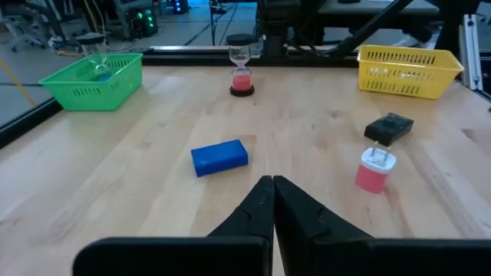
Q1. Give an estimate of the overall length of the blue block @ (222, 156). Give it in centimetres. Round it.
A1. ~6 centimetres

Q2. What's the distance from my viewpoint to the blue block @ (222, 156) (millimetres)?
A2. ~284 millimetres

